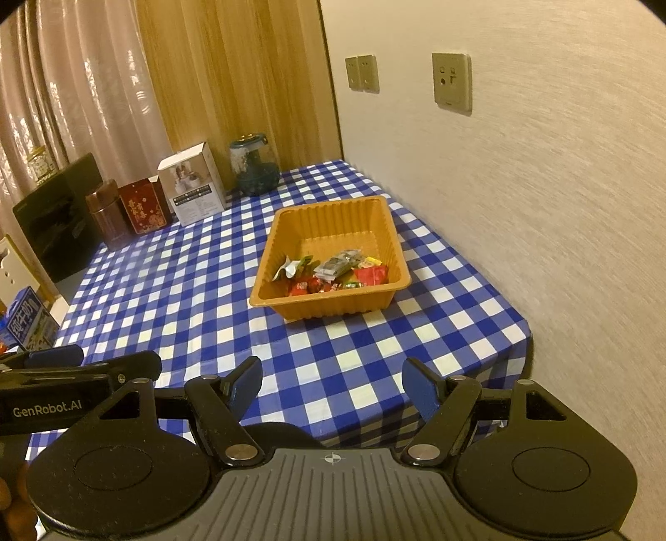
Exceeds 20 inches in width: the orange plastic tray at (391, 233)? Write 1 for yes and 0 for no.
0
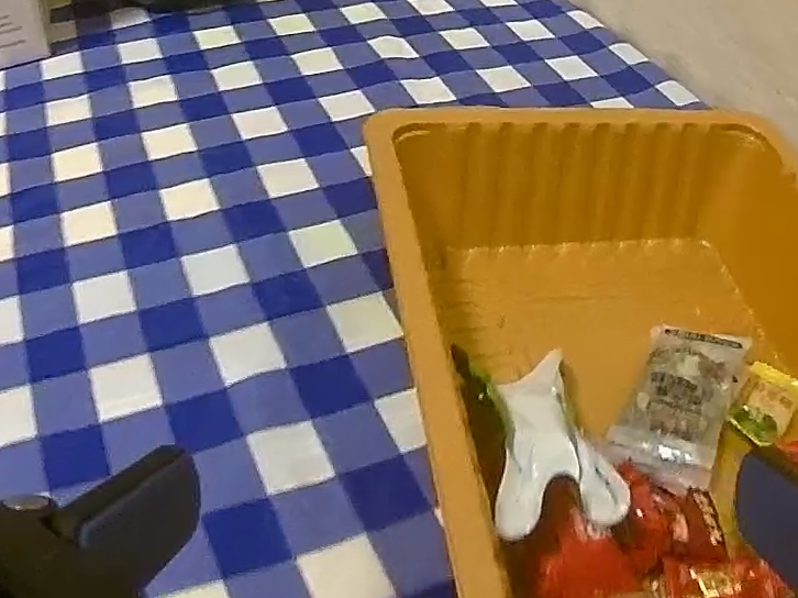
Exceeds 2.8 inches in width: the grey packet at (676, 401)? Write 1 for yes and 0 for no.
0
